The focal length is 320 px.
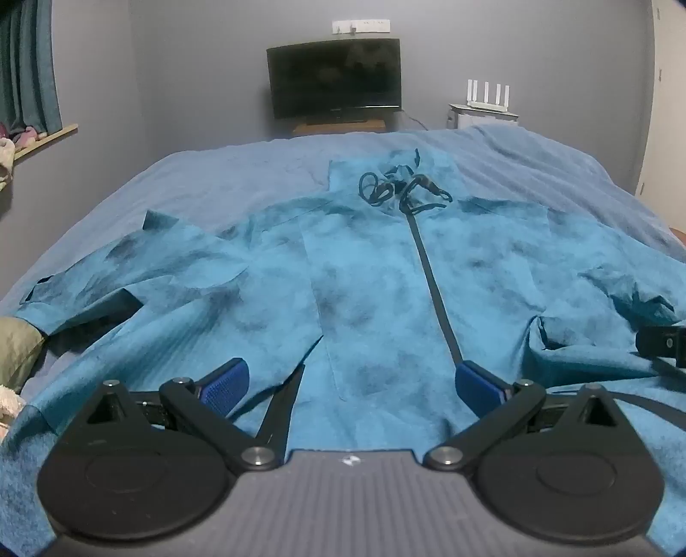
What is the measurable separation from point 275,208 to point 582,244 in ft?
1.839

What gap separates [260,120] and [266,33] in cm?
62.0

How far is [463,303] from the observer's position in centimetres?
40.7

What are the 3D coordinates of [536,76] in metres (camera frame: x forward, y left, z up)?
(1.470, -1.217, 1.373)

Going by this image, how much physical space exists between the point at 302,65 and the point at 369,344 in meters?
1.796

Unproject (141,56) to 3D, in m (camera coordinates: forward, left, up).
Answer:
(1.485, 1.543, 1.701)

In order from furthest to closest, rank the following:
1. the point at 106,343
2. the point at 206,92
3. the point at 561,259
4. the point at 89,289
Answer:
1. the point at 206,92
2. the point at 561,259
3. the point at 89,289
4. the point at 106,343

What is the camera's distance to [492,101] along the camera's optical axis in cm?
163.2

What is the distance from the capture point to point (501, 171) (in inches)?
28.67

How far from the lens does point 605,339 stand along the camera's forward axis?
30.6 cm

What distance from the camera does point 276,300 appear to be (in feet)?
1.229

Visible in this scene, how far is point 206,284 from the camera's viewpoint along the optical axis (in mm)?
378

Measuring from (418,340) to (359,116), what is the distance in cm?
173.1

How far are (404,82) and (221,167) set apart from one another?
139.6 centimetres

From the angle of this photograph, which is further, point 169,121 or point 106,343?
point 169,121

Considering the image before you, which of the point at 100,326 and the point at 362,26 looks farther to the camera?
the point at 362,26

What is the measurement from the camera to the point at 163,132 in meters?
1.875

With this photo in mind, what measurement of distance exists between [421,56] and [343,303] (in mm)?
1872

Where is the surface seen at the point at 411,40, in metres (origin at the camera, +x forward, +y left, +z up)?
(1.474, -0.372, 1.494)

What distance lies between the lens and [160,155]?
197.8 cm

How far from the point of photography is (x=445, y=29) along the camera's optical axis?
1.397m

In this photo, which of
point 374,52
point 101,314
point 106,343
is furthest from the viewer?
point 374,52
